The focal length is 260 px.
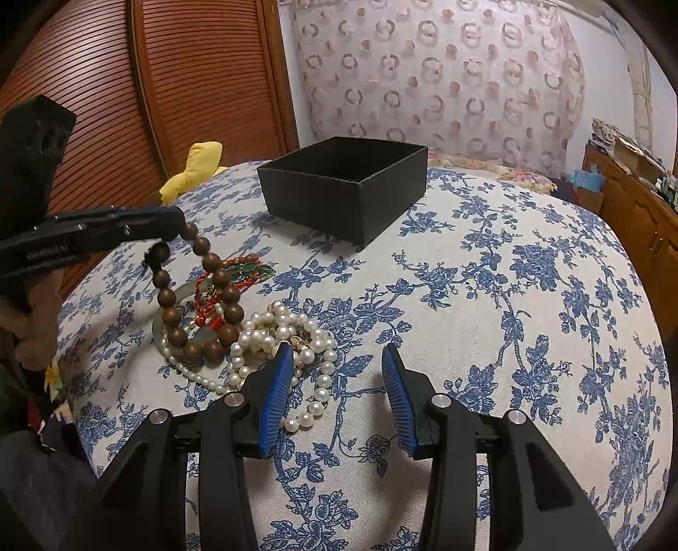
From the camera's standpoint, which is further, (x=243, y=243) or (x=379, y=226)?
(x=243, y=243)

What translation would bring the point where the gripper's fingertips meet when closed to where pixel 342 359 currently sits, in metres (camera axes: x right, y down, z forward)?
(0.002, 0.005, 0.013)

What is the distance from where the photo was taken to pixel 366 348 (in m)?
0.145

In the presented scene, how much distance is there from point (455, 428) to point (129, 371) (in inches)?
8.27

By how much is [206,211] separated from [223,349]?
250 millimetres

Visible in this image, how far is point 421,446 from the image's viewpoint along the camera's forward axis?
0.062 m

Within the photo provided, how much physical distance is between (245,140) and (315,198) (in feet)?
3.627

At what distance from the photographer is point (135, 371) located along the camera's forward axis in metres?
0.144

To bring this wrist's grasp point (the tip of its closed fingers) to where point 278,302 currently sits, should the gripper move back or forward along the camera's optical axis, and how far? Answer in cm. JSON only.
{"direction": "forward", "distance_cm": 2.5}

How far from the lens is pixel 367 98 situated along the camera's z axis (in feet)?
5.585

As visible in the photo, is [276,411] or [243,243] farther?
[243,243]

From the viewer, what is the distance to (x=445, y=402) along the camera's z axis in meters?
0.073

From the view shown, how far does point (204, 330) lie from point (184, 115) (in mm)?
988

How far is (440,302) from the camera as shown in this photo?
0.532 ft

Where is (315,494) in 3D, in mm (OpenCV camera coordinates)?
(-10, 94, 90)

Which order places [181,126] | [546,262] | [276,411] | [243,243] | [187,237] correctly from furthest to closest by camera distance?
1. [181,126]
2. [243,243]
3. [546,262]
4. [187,237]
5. [276,411]

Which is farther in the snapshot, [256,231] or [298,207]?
[256,231]

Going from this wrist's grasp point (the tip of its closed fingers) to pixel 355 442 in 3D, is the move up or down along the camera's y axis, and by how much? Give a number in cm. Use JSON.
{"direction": "down", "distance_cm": 3.7}

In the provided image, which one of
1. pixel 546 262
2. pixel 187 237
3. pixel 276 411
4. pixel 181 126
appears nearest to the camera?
pixel 276 411

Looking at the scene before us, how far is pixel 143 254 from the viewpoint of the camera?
0.268 meters

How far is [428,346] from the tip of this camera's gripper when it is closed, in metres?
0.052

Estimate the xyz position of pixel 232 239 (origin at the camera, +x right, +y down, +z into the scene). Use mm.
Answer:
(-108, -48, 251)

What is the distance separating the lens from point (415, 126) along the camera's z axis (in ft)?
5.648

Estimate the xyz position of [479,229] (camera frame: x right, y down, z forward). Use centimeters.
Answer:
(13.4, -5.3, 21.6)

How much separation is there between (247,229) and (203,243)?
104mm

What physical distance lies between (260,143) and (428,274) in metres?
1.264

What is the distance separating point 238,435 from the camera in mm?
65
